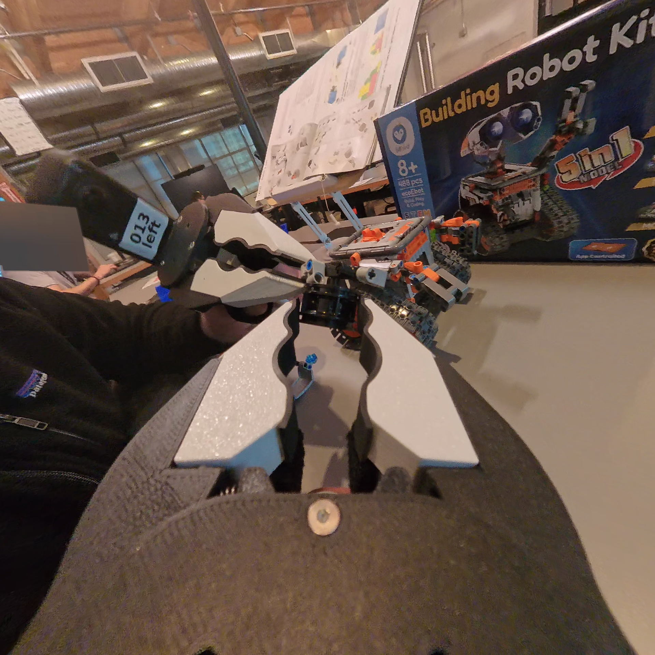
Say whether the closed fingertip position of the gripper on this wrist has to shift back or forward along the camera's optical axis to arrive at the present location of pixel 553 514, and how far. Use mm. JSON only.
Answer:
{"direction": "back", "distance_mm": 99}

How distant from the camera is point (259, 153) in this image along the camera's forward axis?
4.017ft

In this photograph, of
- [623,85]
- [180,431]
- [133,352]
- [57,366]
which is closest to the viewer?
[180,431]

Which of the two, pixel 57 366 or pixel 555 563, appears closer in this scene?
pixel 555 563

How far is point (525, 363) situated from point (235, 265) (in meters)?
0.263

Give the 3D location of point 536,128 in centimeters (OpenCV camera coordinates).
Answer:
(21.1, -20.1, 27.8)

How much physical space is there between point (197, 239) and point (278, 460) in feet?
0.615

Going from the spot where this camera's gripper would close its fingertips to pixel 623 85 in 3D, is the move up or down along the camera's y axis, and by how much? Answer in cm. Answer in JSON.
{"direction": "up", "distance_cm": 18.5}

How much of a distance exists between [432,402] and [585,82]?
34.6cm

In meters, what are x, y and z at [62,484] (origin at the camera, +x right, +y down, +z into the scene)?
(-0.210, 0.125, 0.218)

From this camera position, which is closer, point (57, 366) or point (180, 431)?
point (180, 431)

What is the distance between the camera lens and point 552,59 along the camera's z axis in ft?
0.801

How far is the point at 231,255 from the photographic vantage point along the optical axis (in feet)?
0.709

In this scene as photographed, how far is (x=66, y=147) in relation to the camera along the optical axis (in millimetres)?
4121

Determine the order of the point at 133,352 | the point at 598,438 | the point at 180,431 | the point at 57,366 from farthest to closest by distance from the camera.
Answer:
the point at 133,352 → the point at 57,366 → the point at 598,438 → the point at 180,431

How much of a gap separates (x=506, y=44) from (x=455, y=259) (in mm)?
7149

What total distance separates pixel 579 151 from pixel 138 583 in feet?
1.354

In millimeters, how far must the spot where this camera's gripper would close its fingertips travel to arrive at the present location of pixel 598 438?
200

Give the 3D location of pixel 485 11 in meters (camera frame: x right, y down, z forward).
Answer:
(2.726, -5.449, 4.738)

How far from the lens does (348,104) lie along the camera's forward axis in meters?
0.498

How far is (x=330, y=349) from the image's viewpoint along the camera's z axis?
0.369 metres

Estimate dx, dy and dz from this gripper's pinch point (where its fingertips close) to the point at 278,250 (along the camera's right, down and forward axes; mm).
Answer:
(-29, -30, 7)

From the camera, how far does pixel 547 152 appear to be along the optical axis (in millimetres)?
284

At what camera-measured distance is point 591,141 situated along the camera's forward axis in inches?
10.16

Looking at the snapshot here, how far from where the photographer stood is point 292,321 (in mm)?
119

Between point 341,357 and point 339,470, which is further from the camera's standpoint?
point 341,357

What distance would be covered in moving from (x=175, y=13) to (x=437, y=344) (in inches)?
232.97
